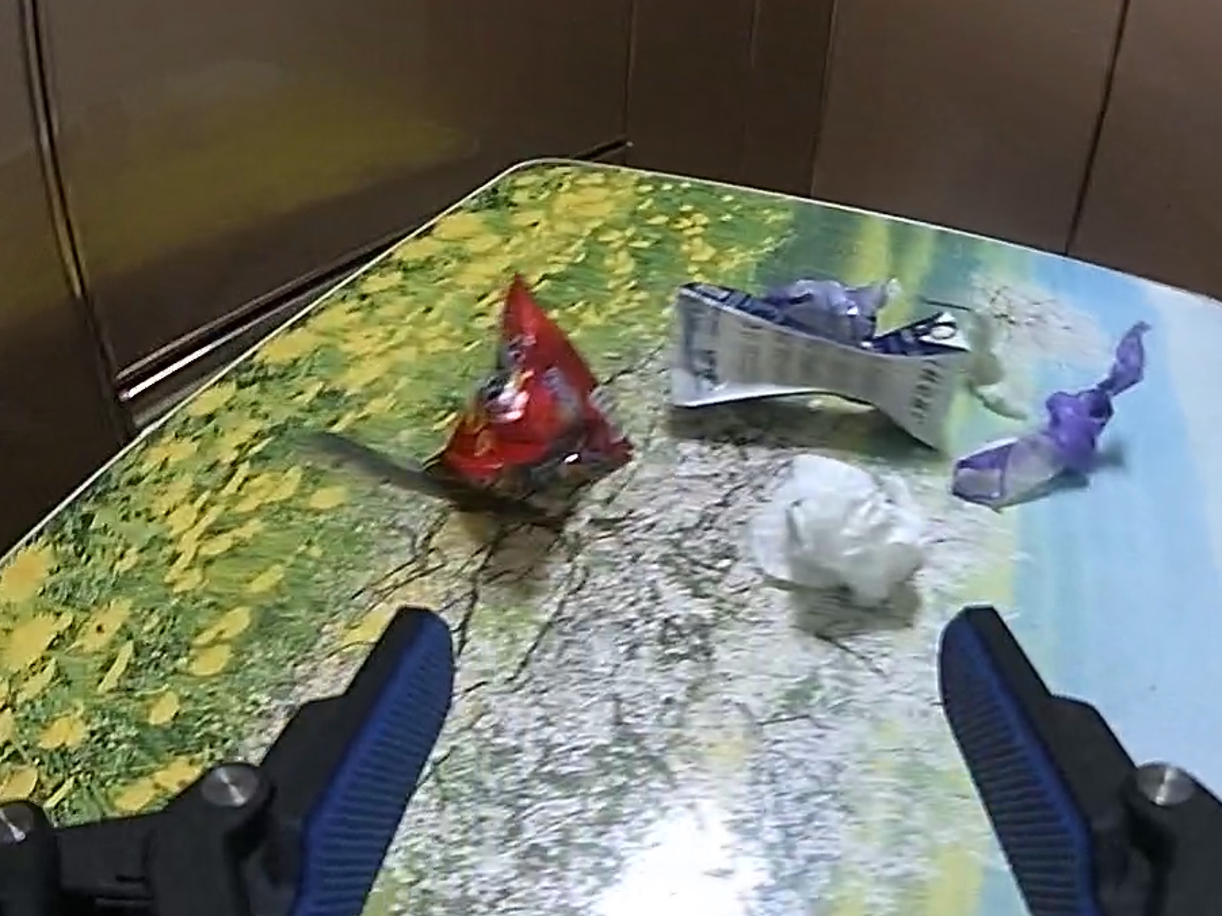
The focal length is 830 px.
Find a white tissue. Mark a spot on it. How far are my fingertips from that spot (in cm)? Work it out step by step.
Where the fingertips would meet: at (697, 611), depth ≈ 13.1 cm
White tissue: at (833, 525), depth ≈ 27.8 cm
Ahead = object depth - fingertip depth = 27.8 - 13.1 = 14.7 cm
Right of the fingertips ≈ 4.6 cm
Down from the fingertips ≈ 0.9 cm
Straight-line distance = √(ahead² + right² + down²) = √(14.7² + 4.6² + 0.9²) = 15.4 cm
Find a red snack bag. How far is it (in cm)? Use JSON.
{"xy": [533, 427], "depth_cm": 27.1}
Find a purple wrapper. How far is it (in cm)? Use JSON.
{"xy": [1030, 464], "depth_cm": 34.1}
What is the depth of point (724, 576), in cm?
29.7
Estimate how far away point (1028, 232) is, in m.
1.247
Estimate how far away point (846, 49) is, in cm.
125.1
